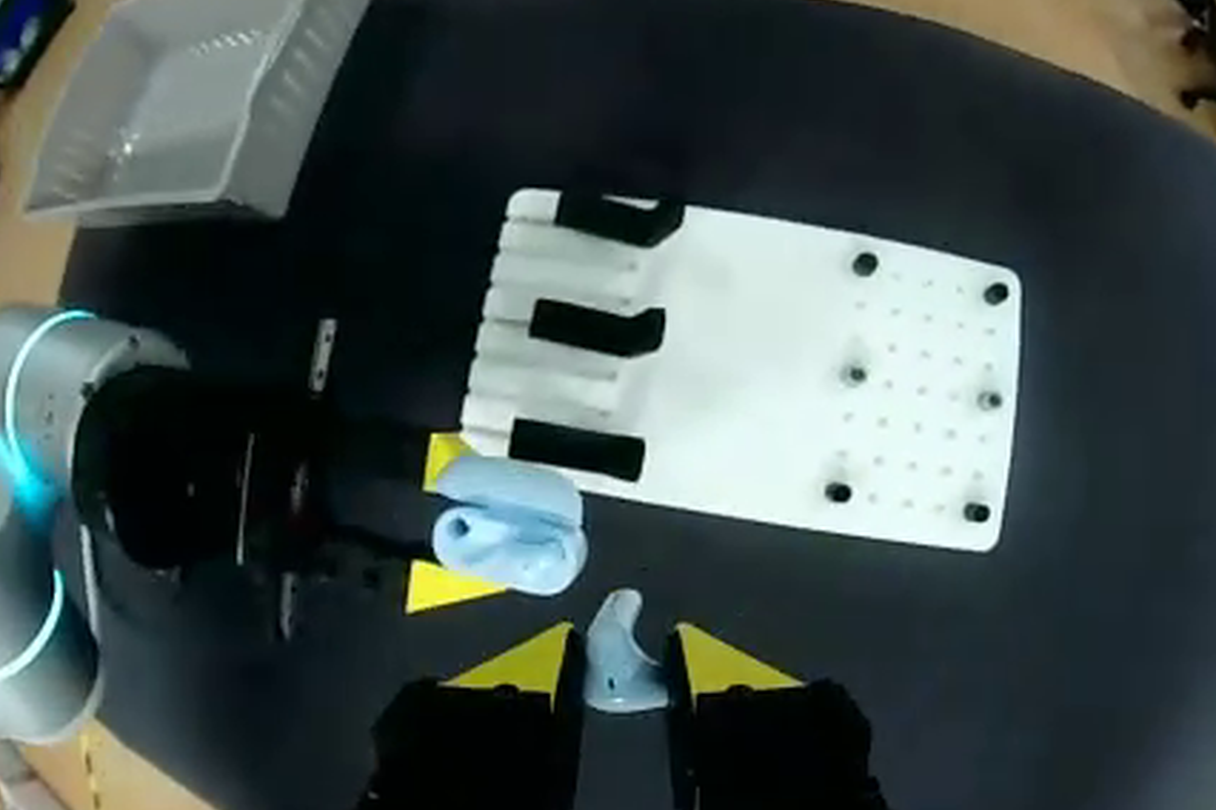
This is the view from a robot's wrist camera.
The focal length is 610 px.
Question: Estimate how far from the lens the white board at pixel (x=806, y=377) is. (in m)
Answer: 0.301

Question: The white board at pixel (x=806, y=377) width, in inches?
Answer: 6.2

